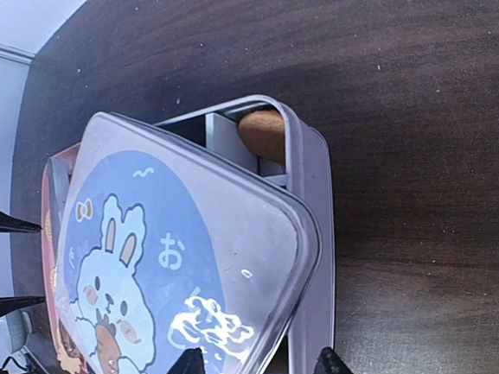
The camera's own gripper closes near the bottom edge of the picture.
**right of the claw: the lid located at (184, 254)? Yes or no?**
no

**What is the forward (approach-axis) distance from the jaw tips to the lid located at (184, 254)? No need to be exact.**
The lid located at (184, 254) is 5 cm ahead.

